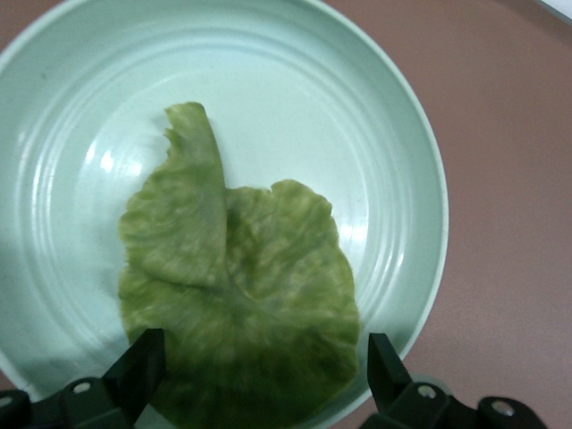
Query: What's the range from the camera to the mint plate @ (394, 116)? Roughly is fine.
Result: 20 cm.
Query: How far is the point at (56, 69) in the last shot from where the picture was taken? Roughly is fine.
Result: 15 cm.
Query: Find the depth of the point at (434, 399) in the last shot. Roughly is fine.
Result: 10 cm.
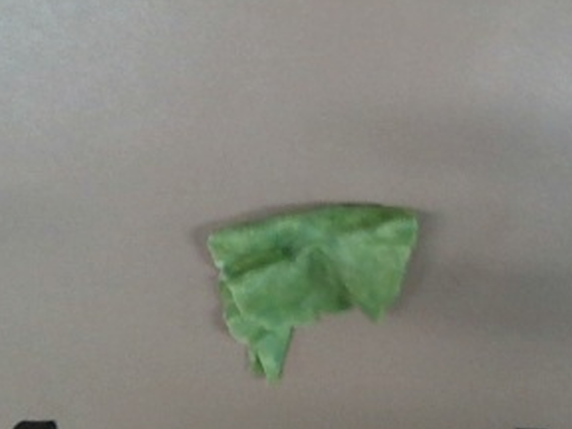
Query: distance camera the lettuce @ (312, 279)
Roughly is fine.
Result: 42 cm.
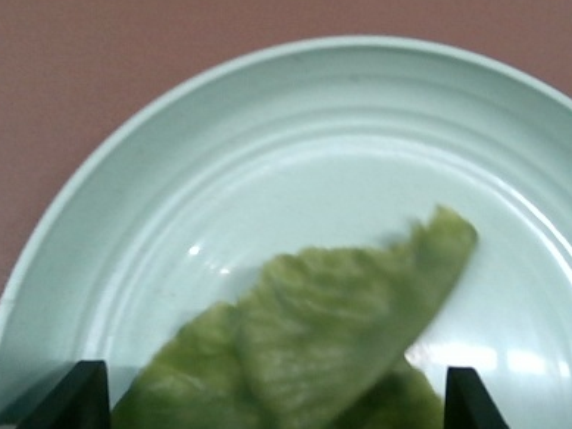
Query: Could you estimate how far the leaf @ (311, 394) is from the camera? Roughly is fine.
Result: 15 cm.
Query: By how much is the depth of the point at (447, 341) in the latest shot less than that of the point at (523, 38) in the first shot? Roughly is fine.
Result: 12 cm.
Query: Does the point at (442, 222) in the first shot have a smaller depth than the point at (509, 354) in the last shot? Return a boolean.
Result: False
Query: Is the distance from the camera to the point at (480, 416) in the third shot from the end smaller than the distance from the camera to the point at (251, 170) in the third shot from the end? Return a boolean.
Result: True
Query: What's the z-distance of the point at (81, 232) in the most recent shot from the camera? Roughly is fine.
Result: 15 cm.
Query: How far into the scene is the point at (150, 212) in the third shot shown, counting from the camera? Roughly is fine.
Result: 16 cm.
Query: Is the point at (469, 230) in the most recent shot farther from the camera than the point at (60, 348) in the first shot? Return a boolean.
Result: True
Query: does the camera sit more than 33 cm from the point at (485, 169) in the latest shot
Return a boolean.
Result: False
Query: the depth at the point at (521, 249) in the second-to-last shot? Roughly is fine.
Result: 43 cm.
